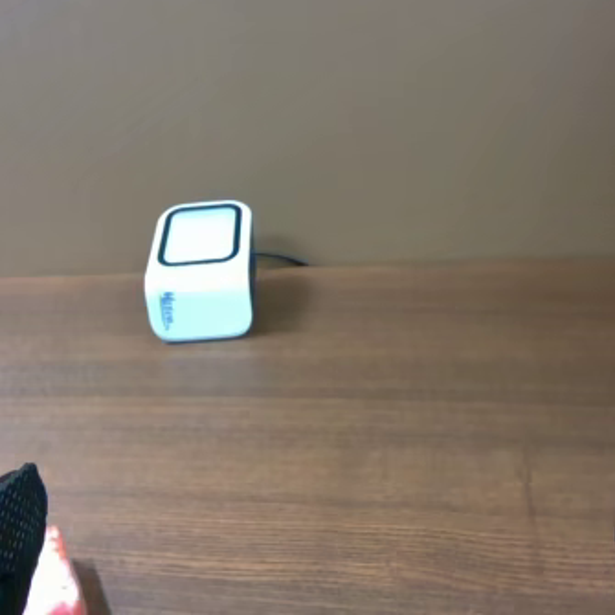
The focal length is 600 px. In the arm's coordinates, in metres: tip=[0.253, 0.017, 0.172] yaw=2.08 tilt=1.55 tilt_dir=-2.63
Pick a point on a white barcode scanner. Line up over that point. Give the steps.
White barcode scanner: at (201, 272)
Where the gripper would land: below the picture
Gap right in the picture ≈ -0.123 m
Gap up in the picture ≈ 0.386 m
Picture right, in the arm's axes = (cos(yaw), sin(yaw)) = (cos(2.08), sin(2.08)) = (-0.487, 0.873)
Picture up, in the arm's axes = (-sin(yaw), cos(yaw)) = (-0.873, -0.487)
Move = gap right * picture right + gap up * picture up = -0.123 * (-0.487, 0.873) + 0.386 * (-0.873, -0.487) = (-0.277, -0.295) m
New position = tip + move = (0.253, 0.017) + (-0.277, -0.295) = (-0.024, -0.278) m
Length of the move = sqrt((-0.277)^2 + (-0.295)^2) = 0.405 m
Lined up before the move (within 0.02 m)? 0.405 >= 0.02, so no
